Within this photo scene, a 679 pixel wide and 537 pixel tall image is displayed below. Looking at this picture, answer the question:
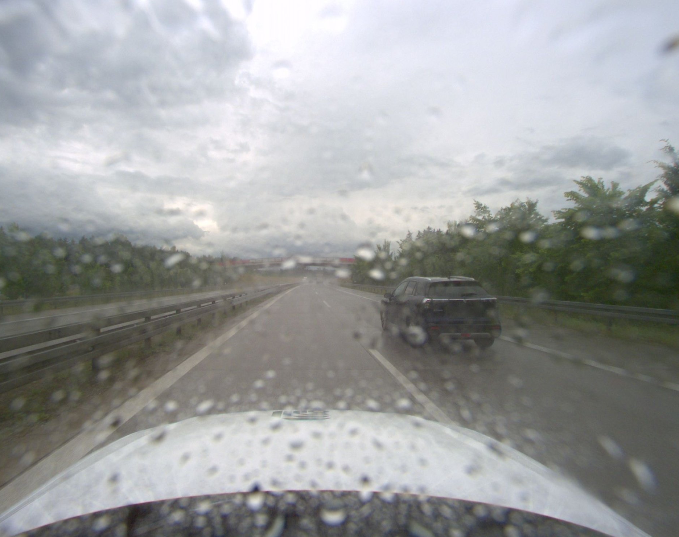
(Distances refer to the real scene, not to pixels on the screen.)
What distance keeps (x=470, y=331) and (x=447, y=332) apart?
0.36 metres

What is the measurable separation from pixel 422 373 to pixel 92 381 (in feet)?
16.5

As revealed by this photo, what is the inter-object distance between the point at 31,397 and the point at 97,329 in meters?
1.18

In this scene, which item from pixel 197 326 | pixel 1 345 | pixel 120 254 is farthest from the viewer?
pixel 120 254

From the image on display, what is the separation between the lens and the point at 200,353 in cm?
702

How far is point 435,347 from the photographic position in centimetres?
661

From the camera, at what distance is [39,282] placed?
2270 centimetres

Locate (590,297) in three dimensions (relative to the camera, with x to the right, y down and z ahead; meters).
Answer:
(8.66, 1.05, 13.60)

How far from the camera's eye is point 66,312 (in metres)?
4.70

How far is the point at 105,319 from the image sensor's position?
17.4ft

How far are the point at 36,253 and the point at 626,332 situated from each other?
1270 inches

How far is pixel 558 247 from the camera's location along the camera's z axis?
16.2m

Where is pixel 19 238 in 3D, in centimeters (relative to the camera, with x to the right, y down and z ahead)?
(-2127, -198, 2085)

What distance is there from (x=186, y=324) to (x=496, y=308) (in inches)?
534

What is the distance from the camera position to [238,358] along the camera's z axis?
6.53m

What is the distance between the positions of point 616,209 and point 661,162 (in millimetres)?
1880

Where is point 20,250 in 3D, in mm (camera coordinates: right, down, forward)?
(-21762, -1216, 21370)

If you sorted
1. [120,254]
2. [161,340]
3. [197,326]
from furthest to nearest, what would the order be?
[120,254], [197,326], [161,340]

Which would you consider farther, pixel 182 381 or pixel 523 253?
pixel 523 253

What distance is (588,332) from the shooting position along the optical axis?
34.8 feet

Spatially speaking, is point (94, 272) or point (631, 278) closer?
point (631, 278)

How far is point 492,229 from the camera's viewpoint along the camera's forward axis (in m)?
22.2

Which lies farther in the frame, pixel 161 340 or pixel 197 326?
pixel 197 326
